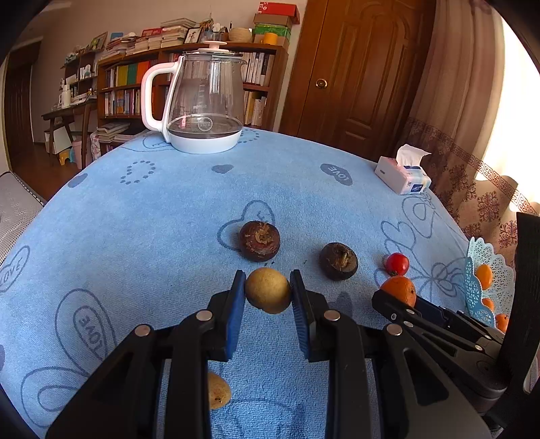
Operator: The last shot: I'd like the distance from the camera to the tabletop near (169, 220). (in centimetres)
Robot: About 20.5 centimeters from the camera.
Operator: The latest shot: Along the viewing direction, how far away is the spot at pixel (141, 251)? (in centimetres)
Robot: It's roughly 16.9 centimeters from the lens.
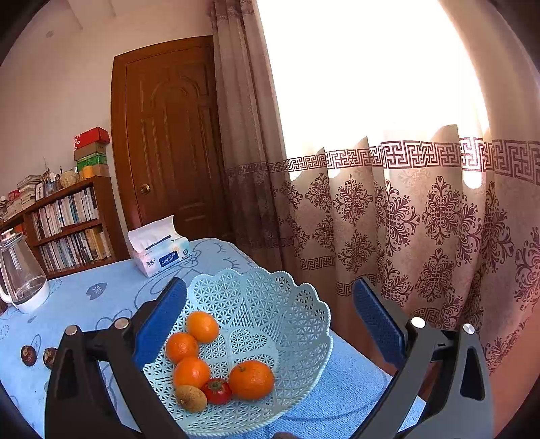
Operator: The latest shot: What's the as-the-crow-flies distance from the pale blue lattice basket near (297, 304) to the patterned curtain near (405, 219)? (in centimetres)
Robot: Best guess: 25.7 centimeters.
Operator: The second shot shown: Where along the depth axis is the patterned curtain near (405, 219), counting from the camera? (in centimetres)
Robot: 31.8 centimeters.
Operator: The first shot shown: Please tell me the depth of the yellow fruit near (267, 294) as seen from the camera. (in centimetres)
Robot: It's 10.6 centimeters away.
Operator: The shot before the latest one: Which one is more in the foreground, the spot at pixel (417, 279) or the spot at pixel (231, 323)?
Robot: Pretty sure it's the spot at pixel (231, 323).
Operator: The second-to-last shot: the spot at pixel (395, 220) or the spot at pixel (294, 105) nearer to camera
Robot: The spot at pixel (395, 220) is closer.
